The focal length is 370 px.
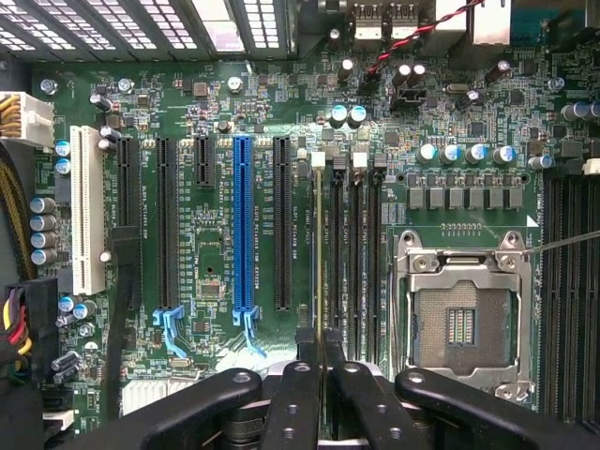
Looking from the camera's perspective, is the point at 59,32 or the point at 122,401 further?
the point at 122,401

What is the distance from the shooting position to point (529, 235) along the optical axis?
19.7 centimetres

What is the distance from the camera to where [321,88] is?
7.74 inches

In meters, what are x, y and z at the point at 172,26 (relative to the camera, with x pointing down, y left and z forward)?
(-0.091, 0.057, 0.164)

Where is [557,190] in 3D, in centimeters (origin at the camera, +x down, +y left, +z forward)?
(-2.1, -13.7, 19.4)

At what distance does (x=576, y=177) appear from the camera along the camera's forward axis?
0.19m

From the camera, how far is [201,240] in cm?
19.9

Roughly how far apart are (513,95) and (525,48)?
0.03 meters

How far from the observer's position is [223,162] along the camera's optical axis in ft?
0.65

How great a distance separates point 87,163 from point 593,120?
266mm

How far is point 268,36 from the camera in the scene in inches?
6.77

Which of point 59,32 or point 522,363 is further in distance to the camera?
point 522,363

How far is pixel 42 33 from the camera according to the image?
0.552ft

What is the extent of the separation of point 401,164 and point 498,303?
9.0 cm

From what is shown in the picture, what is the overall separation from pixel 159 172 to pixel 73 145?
4.3cm

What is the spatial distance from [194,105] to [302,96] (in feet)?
0.19

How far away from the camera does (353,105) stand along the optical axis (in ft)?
0.64

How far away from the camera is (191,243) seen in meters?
0.20

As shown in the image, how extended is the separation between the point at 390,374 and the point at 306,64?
0.566ft

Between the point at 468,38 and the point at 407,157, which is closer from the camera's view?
the point at 468,38

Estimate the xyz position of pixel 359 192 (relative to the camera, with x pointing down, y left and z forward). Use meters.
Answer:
(-0.019, -0.032, 0.194)
